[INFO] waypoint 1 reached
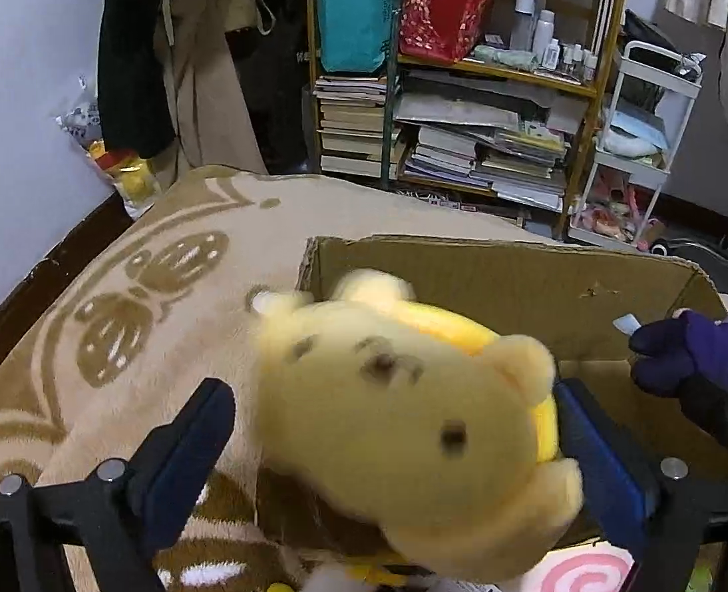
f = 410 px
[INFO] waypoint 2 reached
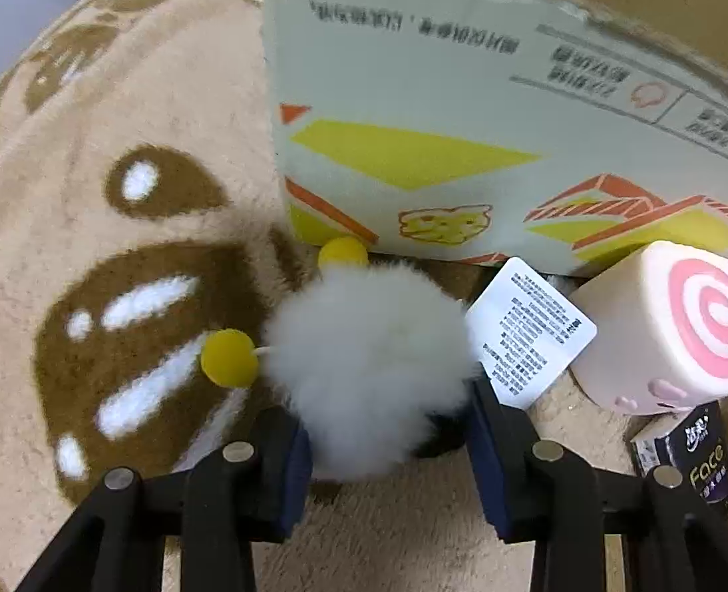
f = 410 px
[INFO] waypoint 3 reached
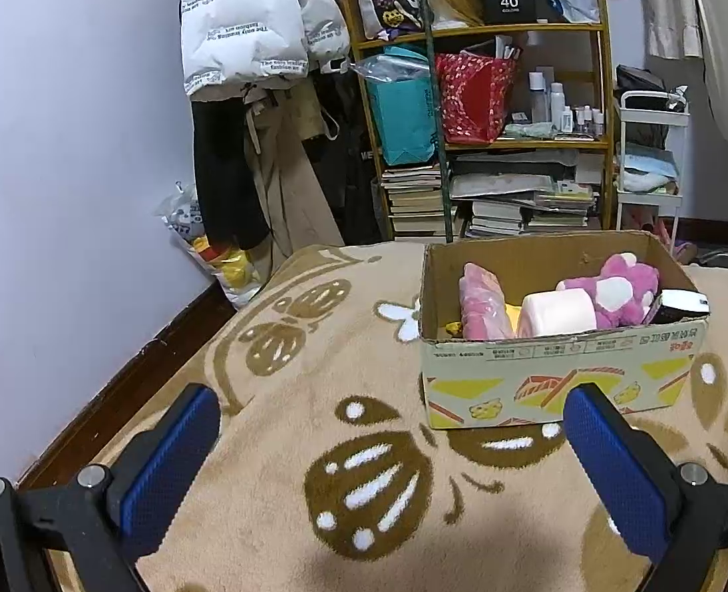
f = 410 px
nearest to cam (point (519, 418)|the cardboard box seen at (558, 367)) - the cardboard box seen at (558, 367)
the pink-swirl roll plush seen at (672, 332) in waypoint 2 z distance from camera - 9 centimeters
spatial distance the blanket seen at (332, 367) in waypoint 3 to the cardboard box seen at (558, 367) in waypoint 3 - 24 centimeters
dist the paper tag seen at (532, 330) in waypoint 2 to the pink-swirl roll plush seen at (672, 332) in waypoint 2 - 5 centimeters
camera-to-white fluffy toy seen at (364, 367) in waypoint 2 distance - 9 centimeters
